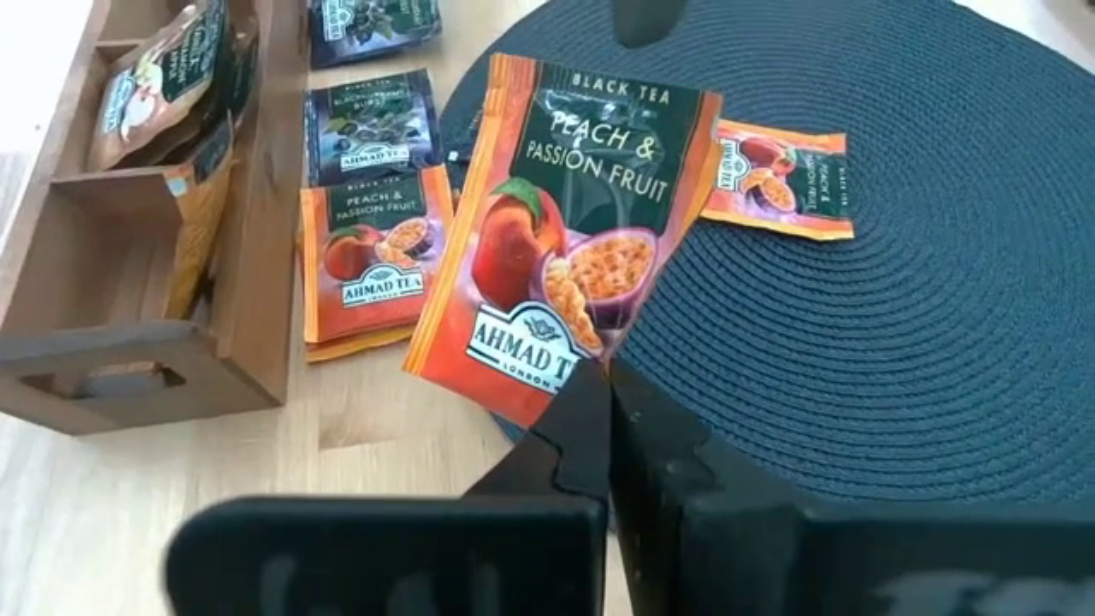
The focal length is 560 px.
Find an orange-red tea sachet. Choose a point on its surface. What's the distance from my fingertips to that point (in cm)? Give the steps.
Where the fingertips would meet: at (600, 401), depth ≈ 10.9 cm
Orange-red tea sachet: at (599, 153), depth ≈ 11.0 cm
Ahead = object depth − fingertip depth = 11.0 − 10.9 = 0.1 cm
Right of the fingertips ≈ 0.0 cm
Down from the fingertips ≈ -4.9 cm
Straight-line distance = √(ahead² + right² + down²) = √(0.1² + 0.0² + (-4.9)²) = 4.9 cm
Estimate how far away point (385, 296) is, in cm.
22.3
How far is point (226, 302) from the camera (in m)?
0.181
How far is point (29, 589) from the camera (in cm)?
17.9
